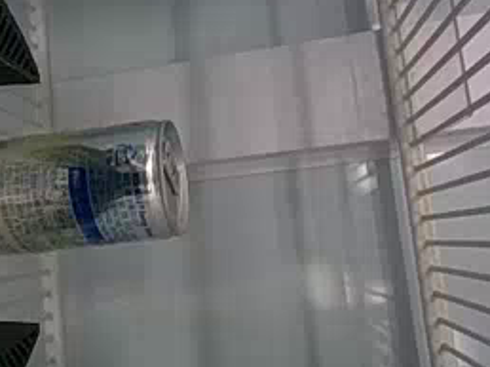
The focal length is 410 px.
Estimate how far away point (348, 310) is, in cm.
30.2
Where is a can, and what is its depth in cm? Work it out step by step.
Location: (52, 191)
Edges: (24, 137), (37, 252)
Span in the image = sqrt((37 - 24)^2 + (252 - 137)^2) = 116 px
Physical span: about 5.1 cm
Depth = focal length * physical span / span in the image = 410 * 5.1 / 116 = 18.0 cm
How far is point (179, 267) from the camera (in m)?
0.326
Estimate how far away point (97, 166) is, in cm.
16.4
